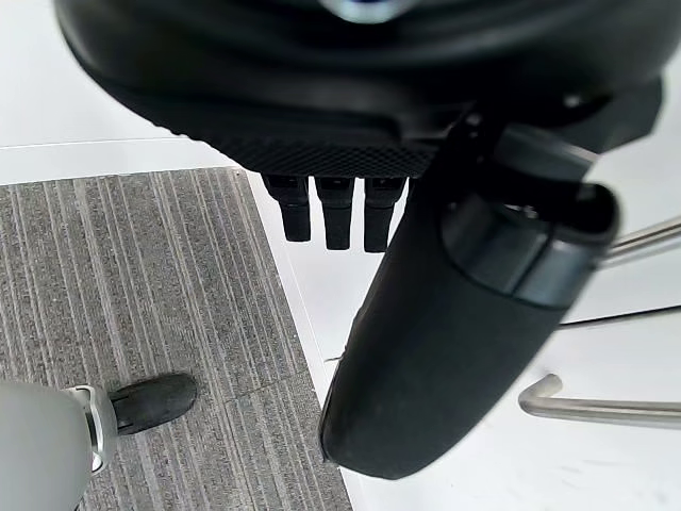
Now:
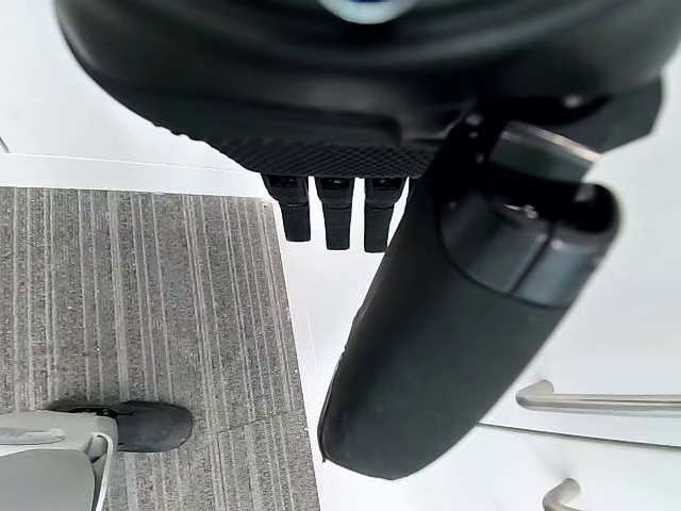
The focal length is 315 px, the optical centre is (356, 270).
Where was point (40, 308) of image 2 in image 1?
[26, 304]
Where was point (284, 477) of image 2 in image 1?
[298, 437]
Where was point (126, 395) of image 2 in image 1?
[126, 377]
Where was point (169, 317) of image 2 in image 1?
[157, 298]
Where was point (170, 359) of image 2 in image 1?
[165, 338]
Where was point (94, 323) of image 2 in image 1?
[82, 312]
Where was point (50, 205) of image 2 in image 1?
[18, 201]
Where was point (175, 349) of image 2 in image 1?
[168, 328]
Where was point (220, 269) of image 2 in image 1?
[201, 244]
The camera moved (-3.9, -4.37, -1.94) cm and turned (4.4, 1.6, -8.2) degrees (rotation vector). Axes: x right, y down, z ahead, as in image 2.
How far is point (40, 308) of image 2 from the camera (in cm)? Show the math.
Same point in image 1: (26, 304)
Lens distortion: too large to triangulate
Depth ≈ 47.7 cm
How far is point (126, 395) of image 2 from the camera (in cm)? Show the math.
Same point in image 1: (126, 377)
Lens distortion: small
Corrected for the turn = (126, 377) rotated by (-4.4, -1.6, 8.2) degrees = (91, 371)
Parallax in x = 91 - 126 = -35 px
Pixels from centre = 91 - 356 = -265 px
Depth = (focal length × move right - pixels from centre × move ahead) / parallax = (315 × (-3.9) - (-265) × (-1.94)) / (-35) = (-1228.5 - 514.1) / (-35) = -1742.6 / (-35) = 49.8 cm
